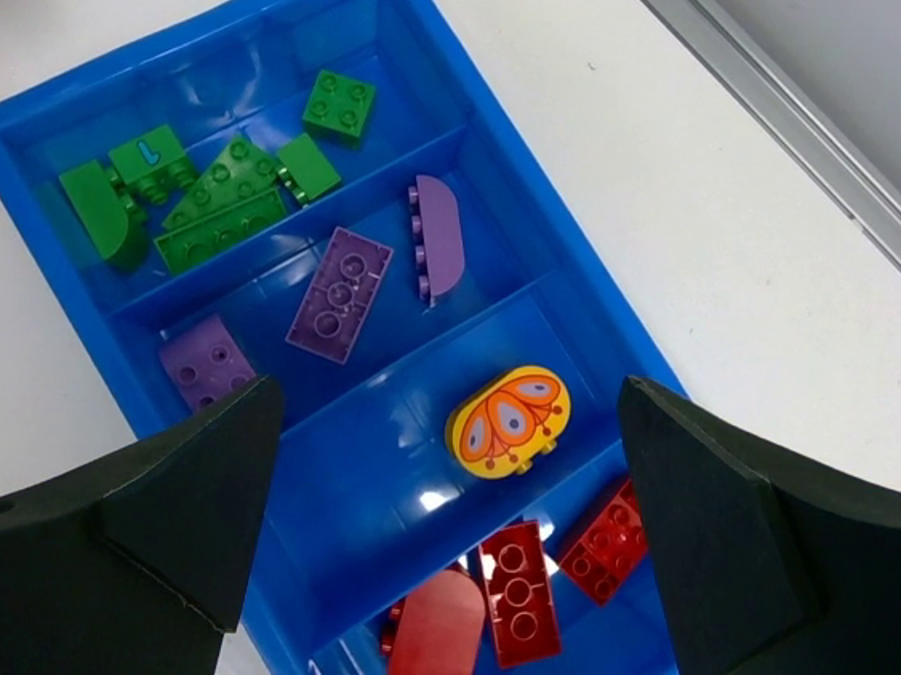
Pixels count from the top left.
Which would a vertical shutter slit moving right-to-left across the frame expose first, the red lego near [525, 634] or the green lego near [341, 99]?
the red lego
Looking from the camera, where would a wedge on the yellow patterned lego near [508, 423] stop it from drifting sideways into the green lego near [341, 99], right or left?
left
